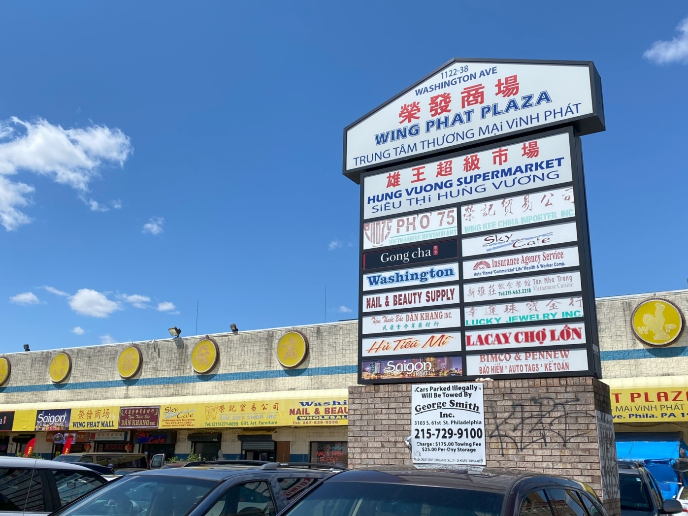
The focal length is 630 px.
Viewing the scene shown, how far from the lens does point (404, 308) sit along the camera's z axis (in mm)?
9564

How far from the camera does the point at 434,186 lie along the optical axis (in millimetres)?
9806

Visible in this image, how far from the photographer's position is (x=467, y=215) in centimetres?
933

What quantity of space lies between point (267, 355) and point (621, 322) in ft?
44.5

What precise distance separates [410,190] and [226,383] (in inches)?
738

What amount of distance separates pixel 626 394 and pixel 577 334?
12.2m

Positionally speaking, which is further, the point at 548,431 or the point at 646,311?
the point at 646,311

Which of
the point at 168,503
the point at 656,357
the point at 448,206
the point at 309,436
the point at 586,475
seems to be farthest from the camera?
the point at 309,436

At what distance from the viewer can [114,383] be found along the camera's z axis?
29340mm

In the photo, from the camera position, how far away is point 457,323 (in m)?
9.04

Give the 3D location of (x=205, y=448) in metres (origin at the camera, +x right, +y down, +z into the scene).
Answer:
(-5.88, 8.09, 27.01)

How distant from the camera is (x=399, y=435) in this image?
900 centimetres

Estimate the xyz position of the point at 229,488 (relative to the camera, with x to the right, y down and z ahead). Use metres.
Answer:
(-0.93, 1.87, 5.16)

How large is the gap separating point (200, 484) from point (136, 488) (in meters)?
0.61

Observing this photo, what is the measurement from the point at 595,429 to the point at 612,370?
44.2ft

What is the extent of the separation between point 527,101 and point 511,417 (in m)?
4.62

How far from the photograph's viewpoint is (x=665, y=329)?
19.3 meters

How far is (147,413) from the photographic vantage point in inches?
1053

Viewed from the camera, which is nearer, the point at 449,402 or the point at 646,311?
the point at 449,402

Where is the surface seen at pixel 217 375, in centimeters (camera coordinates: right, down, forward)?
(-538, 502, 2702)

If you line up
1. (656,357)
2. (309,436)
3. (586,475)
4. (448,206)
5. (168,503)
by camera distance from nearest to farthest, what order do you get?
(168,503)
(586,475)
(448,206)
(656,357)
(309,436)

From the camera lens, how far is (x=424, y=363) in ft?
30.2

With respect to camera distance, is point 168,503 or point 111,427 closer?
point 168,503
